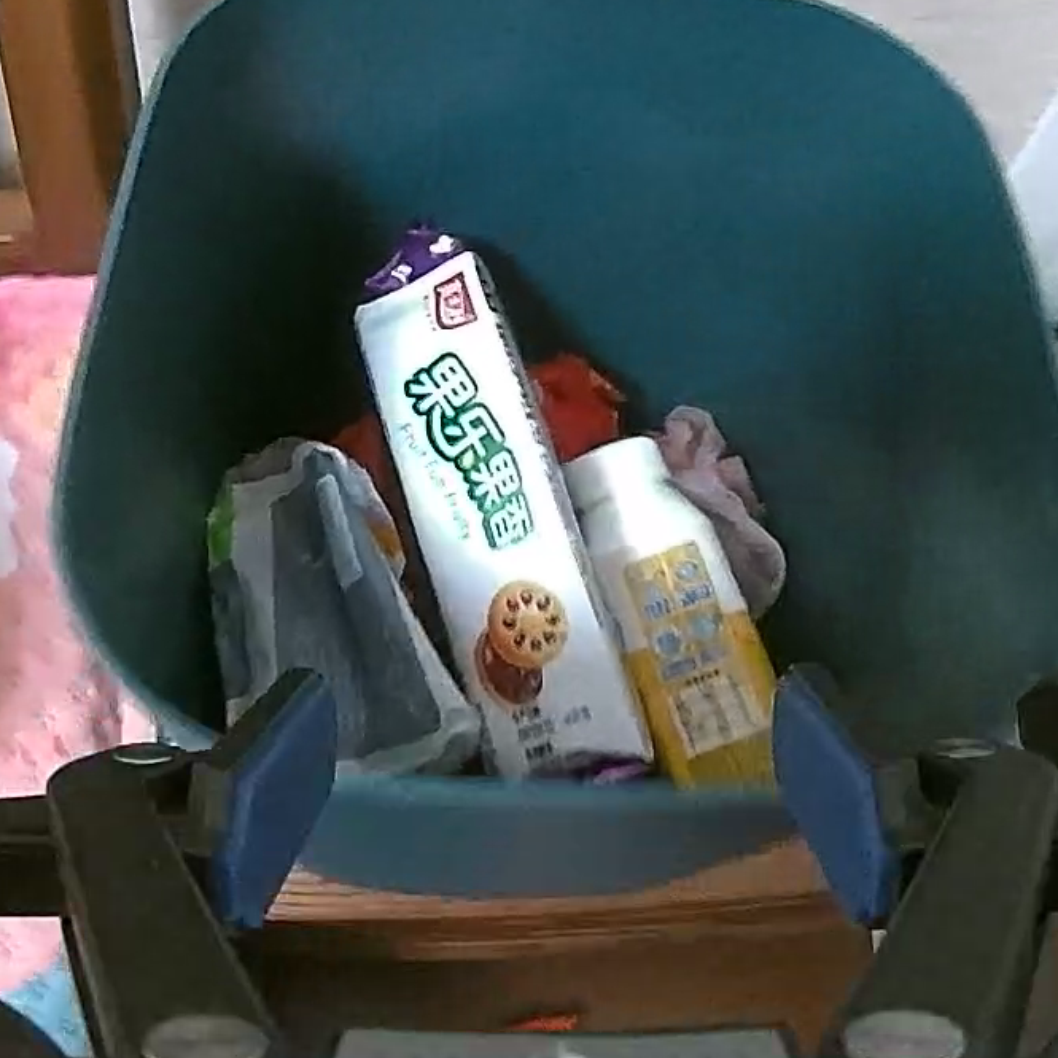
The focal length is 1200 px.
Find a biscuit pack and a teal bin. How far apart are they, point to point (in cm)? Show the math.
Biscuit pack: pixel (536, 659), depth ≈ 32.9 cm
Teal bin: pixel (723, 193), depth ≈ 37.3 cm
Gap in the image plane ≈ 15.0 cm
Depth gap = 37.3 - 32.9 = 4.4 cm
Distance = sqrt(gap in the image plane^2 + depth gap^2) = sqrt(15.0^2 + 4.4^2) = 15.6 cm
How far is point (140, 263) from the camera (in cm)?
26.3
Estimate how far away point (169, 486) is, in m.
0.31
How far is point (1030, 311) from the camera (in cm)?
26.7
